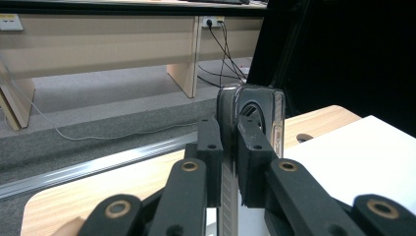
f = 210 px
- farther target (the case seen at (255, 105), the point at (31, 66)): The point at (31, 66).
- est. distance the point at (31, 66) to the case seen at (255, 105): 1.55 metres.
- viewer distance to the point at (155, 183): 0.37 metres.
- the point at (223, 94) depth (from camera): 0.12 metres.
- the point at (323, 69) z distance from camera: 1.26 metres.
